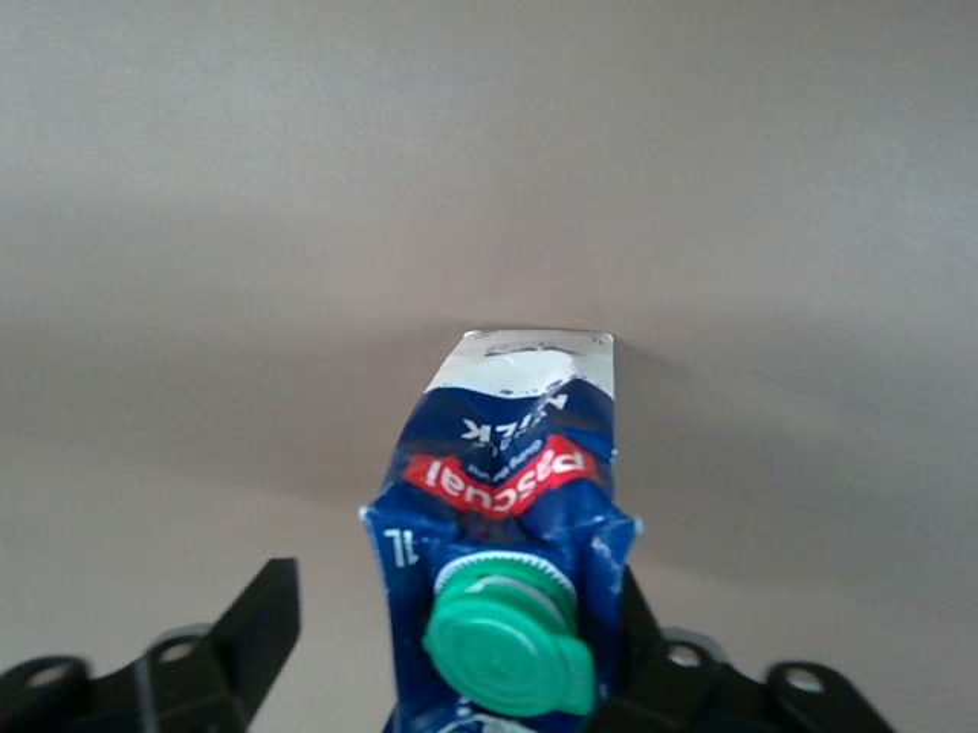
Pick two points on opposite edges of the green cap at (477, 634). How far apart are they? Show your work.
True size ≈ 3.1 cm
Edge pixels: (425, 634), (575, 634)
Size in the image = 575 − 425 = 150 px
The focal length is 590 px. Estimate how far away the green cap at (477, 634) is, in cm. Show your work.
Distance = focal length × true size / size in the image = 590 × 3.1 / 150 = 12.2 cm
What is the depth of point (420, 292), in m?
0.296
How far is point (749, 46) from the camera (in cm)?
25.3
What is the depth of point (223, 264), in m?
0.303
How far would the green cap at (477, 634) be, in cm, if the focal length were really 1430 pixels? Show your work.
Distance = focal length × true size / size in the image = 1430 × 3.1 / 150 = 29.6 cm
